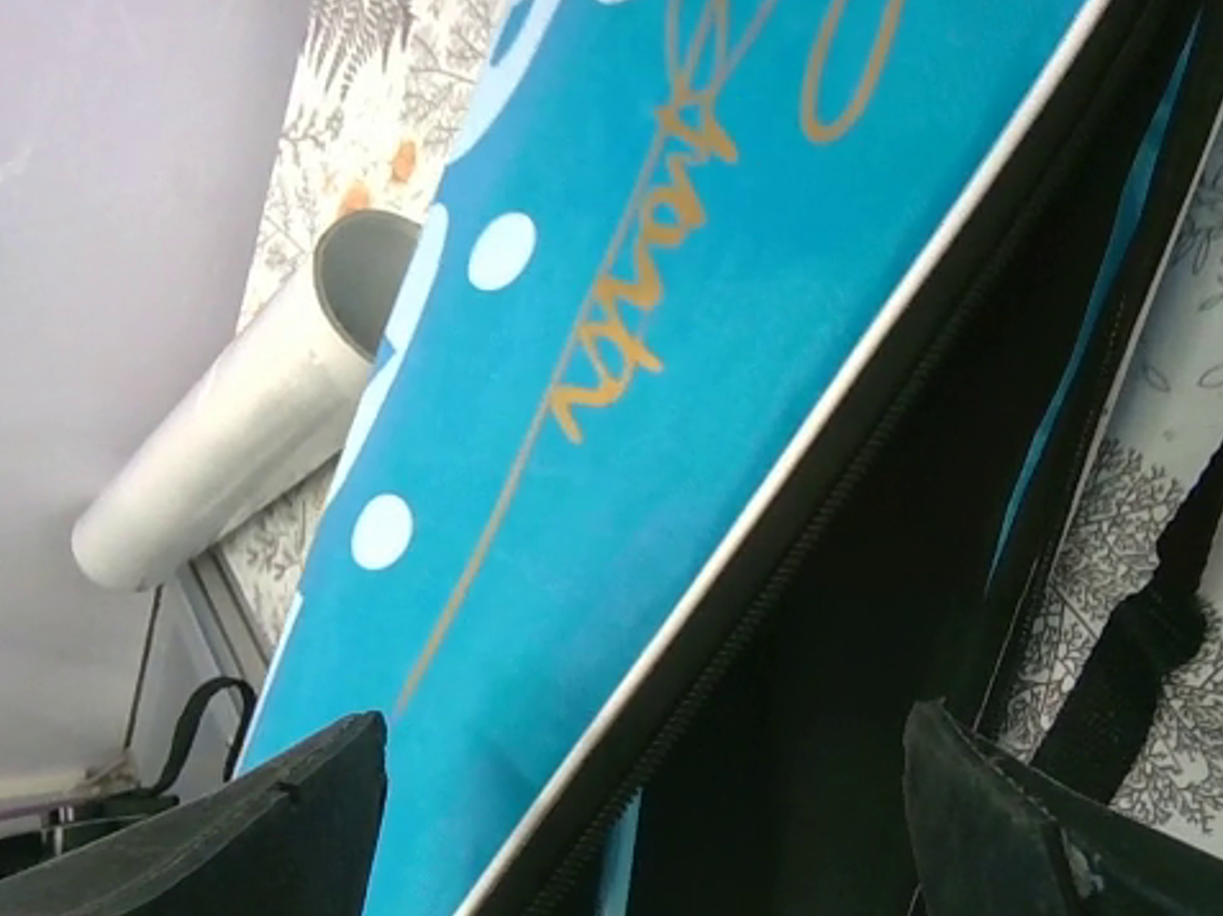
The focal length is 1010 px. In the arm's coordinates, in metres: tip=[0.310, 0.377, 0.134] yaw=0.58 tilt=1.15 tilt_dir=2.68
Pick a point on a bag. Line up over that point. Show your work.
Bag: at (708, 478)
Spot straight below the gripper: (1039, 702)
Offset right in the picture ≈ -0.006 m
Offset up in the picture ≈ 0.041 m
Picture right, in the arm's axes = (cos(yaw), sin(yaw)) = (cos(0.58), sin(0.58)) = (0.836, 0.548)
Picture up, in the arm's axes = (-sin(yaw), cos(yaw)) = (-0.548, 0.836)
Move = offset right · picture right + offset up · picture up = -0.006 · (0.836, 0.548) + 0.041 · (-0.548, 0.836) = (-0.027, 0.031) m
Goal = tip + move = (0.310, 0.377) + (-0.027, 0.031) = (0.283, 0.408) m
Distance to move = √((-0.027)² + 0.031²) = 0.041 m
Already lined up (within 0.02 m)? 0.041 ≥ 0.02, so no
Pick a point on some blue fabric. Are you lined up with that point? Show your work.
Blue fabric: at (667, 209)
Spot straight below the gripper: (1039, 702)
Offset right in the picture ≈ -0.021 m
Offset up in the picture ≈ 0.092 m
Picture right, in the arm's axes = (cos(yaw), sin(yaw)) = (cos(0.58), sin(0.58)) = (0.836, 0.548)
Picture up, in the arm's axes = (-sin(yaw), cos(yaw)) = (-0.548, 0.836)
Move = offset right · picture right + offset up · picture up = -0.021 · (0.836, 0.548) + 0.092 · (-0.548, 0.836) = (-0.068, 0.065) m
Goal = tip + move = (0.310, 0.377) + (-0.068, 0.065) = (0.242, 0.442) m
Distance to move = √((-0.068)² + 0.065²) = 0.094 m
Lined up (within 0.02 m)? 0.094 ≥ 0.02, so no
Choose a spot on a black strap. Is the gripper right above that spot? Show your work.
Black strap: at (1090, 747)
Spot straight below the gripper: (1039, 702)
Offset right in the picture ≈ 0.012 m
Offset up in the picture ≈ -0.009 m
Picture right, in the arm's axes = (cos(yaw), sin(yaw)) = (cos(0.58), sin(0.58)) = (0.836, 0.548)
Picture up, in the arm's axes = (-sin(yaw), cos(yaw)) = (-0.548, 0.836)
Move = offset right · picture right + offset up · picture up = 0.012 · (0.836, 0.548) + (-0.009) · (-0.548, 0.836) = (0.015, -0.001) m
Goal = tip + move = (0.310, 0.377) + (0.015, -0.001) = (0.325, 0.376) m
Distance to move = √(0.015² + (-0.001)²) = 0.015 m
Lined up (within 0.02 m)? 0.015 < 0.02, so yes
